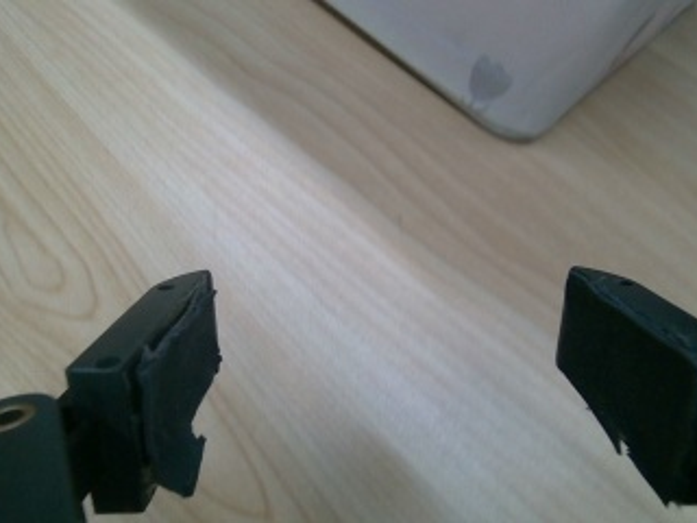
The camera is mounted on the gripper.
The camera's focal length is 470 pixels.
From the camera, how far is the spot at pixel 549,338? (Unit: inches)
6.4in
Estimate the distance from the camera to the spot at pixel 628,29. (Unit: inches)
6.7in
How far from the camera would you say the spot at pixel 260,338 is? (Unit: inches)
5.6in
